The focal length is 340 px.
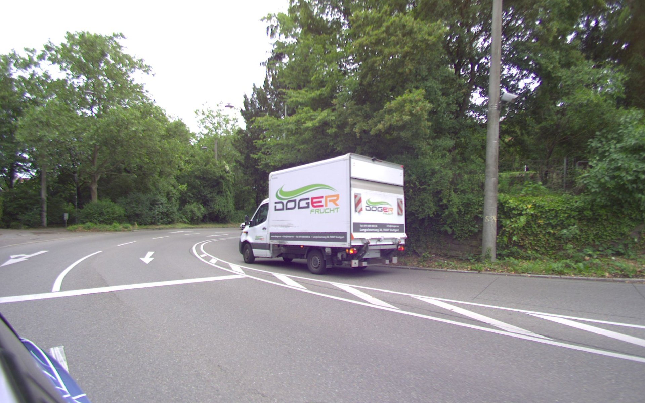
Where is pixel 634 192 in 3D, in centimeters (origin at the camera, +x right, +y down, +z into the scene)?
(776, -19, 822)

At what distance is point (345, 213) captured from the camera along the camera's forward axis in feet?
27.0

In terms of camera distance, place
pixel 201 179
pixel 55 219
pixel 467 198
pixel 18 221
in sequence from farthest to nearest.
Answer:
pixel 201 179, pixel 55 219, pixel 18 221, pixel 467 198

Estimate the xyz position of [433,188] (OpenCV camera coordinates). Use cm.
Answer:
(359, -35, 1037)

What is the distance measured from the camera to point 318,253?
976 centimetres

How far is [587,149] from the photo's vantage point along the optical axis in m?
10.3

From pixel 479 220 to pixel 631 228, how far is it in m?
3.44

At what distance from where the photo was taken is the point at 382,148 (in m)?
13.7

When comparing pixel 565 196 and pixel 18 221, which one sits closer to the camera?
pixel 565 196

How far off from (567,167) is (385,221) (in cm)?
790

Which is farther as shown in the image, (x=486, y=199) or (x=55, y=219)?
(x=55, y=219)

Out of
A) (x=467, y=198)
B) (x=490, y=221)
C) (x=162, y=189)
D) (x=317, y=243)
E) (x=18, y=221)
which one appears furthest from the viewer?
(x=162, y=189)

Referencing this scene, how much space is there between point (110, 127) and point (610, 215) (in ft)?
91.5

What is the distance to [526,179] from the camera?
11.2 meters

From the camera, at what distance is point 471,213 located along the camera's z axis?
1038 cm

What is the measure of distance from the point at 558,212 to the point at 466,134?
21.7ft

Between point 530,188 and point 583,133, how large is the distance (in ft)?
7.39

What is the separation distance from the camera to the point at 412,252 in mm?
8789

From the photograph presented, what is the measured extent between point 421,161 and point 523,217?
3.32 m

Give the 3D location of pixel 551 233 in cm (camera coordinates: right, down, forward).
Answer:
(644, 90, 922)

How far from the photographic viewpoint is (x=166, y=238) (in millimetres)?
27376

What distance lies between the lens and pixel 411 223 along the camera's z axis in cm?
875

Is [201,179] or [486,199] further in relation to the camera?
[201,179]
